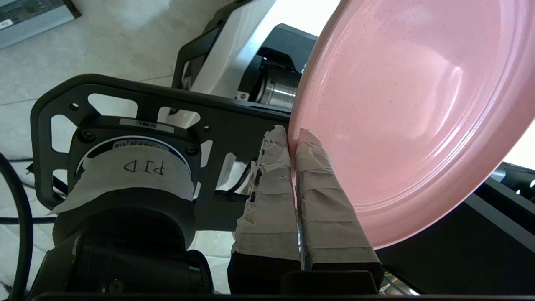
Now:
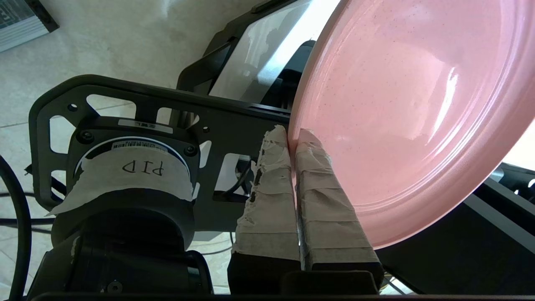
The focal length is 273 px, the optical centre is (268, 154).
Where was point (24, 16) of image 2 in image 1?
[56, 6]
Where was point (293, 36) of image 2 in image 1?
[268, 19]
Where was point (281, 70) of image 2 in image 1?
[258, 49]
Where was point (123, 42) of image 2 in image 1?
[132, 28]
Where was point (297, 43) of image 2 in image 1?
[271, 25]
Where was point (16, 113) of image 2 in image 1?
[44, 88]
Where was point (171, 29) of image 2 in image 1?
[172, 18]
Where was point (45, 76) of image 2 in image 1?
[68, 56]
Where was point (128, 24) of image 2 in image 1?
[137, 13]
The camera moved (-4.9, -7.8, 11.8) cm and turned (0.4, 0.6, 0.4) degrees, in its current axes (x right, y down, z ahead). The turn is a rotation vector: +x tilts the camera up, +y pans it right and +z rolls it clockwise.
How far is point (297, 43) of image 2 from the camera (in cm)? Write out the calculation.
Same point in image 1: (271, 25)
Lens distortion: small
Without the rotation = (271, 25) rotated by (-0.4, -0.6, -0.4) degrees = (267, 27)
Parallax in x = 267 − 297 = -30 px
Pixels from centre = 267 − 268 = -1 px
Depth = (focal length × move right − pixels from centre × move ahead) ÷ parallax = (273 × (-4.9) − (-1) × 11.8) ÷ (-30) = (-1337.7 − (-11.8)) ÷ (-30) = -1325.9 ÷ (-30) = 44.2 cm
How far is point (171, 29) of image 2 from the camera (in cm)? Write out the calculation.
Same point in image 1: (172, 18)
Lens distortion: small
Without the rotation = (172, 18) rotated by (-0.4, -0.6, -0.4) degrees = (168, 21)
Parallax in y = 21 − 29 = -8 px, too small to triangulate
Estimated depth ≈ 59.3 cm
